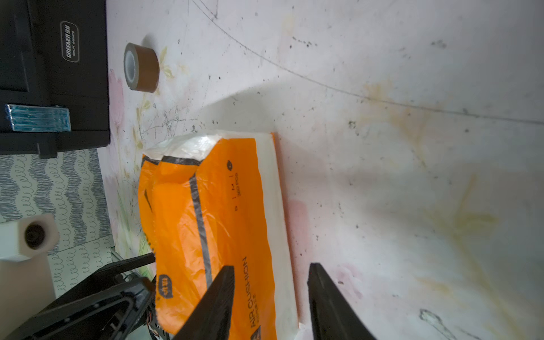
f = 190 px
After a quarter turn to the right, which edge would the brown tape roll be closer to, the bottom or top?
top

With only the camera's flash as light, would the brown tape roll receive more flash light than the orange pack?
no

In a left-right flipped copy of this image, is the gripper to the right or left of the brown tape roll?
left

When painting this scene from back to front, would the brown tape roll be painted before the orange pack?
yes

